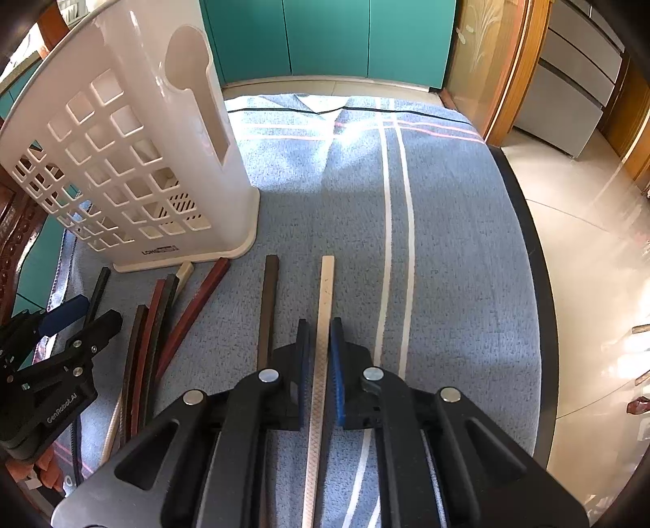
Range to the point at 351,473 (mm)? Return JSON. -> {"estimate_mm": 91}
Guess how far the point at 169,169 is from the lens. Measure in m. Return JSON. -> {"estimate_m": 0.092}
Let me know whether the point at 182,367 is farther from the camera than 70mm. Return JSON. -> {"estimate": true}
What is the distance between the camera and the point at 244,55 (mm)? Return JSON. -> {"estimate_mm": 1002}
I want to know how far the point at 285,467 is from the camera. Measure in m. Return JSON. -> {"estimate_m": 0.096}
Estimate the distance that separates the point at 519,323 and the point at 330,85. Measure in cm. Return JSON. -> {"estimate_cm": 142.1}
